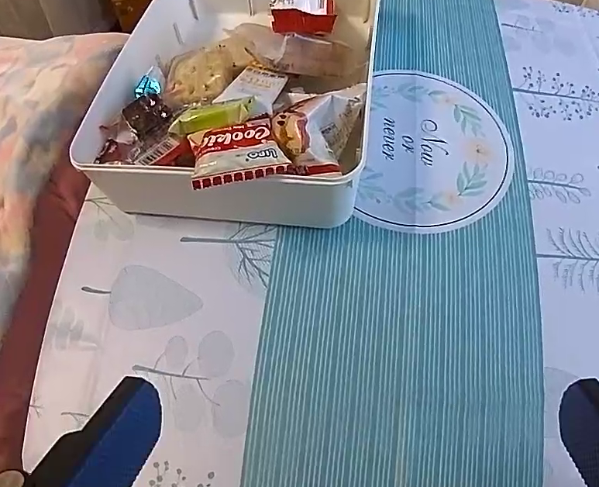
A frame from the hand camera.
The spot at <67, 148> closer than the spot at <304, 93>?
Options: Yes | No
No

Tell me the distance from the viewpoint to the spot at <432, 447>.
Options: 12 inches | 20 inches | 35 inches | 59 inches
12 inches

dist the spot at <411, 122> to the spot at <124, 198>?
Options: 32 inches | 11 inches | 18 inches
11 inches

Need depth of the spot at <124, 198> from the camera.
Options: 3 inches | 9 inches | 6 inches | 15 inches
15 inches

